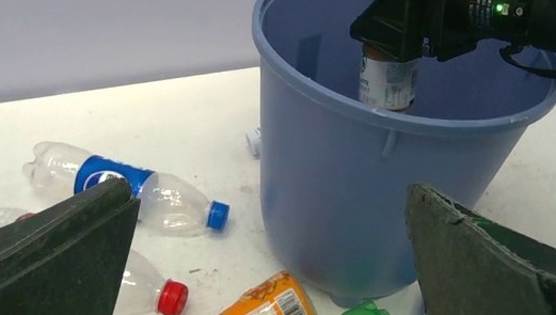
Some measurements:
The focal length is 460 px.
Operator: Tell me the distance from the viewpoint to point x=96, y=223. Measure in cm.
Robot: 12.0 cm
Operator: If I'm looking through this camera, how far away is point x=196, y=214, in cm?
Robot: 52.7 cm
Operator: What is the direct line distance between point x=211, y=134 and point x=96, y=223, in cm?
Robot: 54.2 cm
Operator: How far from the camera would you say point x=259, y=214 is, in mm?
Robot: 565 mm
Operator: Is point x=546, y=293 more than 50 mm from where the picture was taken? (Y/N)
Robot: Y
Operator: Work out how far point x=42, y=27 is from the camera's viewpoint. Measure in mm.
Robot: 622 mm
